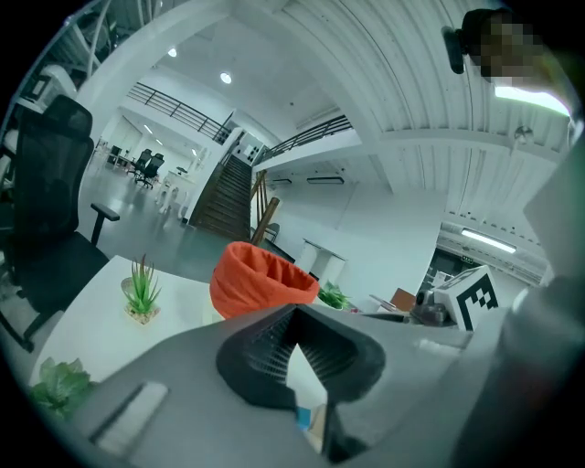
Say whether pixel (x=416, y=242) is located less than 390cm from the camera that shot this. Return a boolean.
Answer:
True
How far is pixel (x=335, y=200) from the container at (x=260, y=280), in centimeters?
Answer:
Approximately 341.1cm.
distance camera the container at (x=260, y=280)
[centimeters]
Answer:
15.7cm.
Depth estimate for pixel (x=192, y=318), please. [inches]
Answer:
The depth is 8.8in.
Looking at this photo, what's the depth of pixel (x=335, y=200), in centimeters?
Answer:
Around 327.4cm.
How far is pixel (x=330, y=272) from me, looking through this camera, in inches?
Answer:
About 95.2in from the camera.
